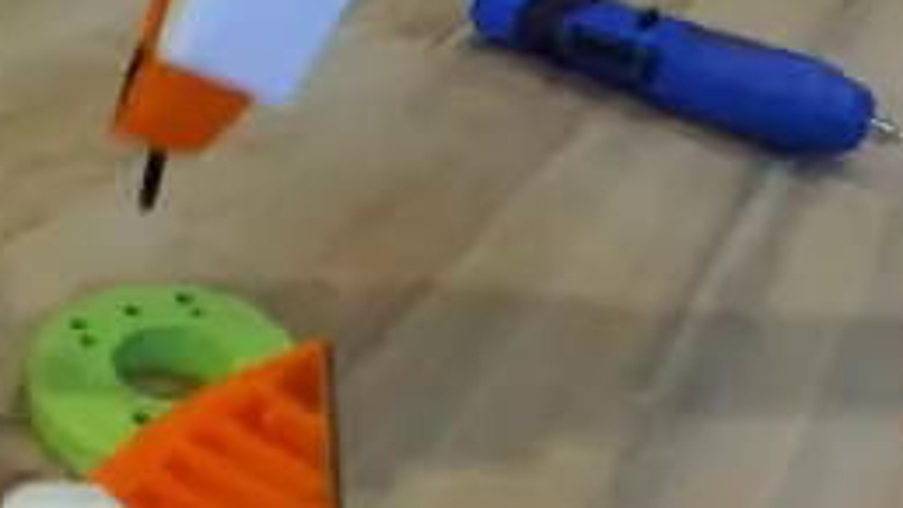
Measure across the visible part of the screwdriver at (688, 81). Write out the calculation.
Actual size ≈ 4.5 cm
Edges: (676, 118), (706, 28)
Size in pixels = √((706 − 676)² + (118 − 28)²) = 95 px
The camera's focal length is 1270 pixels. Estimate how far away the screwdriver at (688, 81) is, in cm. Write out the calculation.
Distance from the camera = focal length × actual size / size in pixels = 1270 × 4.5 / 95 = 60.2 cm
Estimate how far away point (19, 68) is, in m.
0.582
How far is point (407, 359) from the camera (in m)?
0.457
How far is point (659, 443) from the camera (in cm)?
44.0
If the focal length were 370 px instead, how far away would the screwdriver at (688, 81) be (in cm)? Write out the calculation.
Distance from the camera = focal length × actual size / size in pixels = 370 × 4.5 / 95 = 17.5 cm
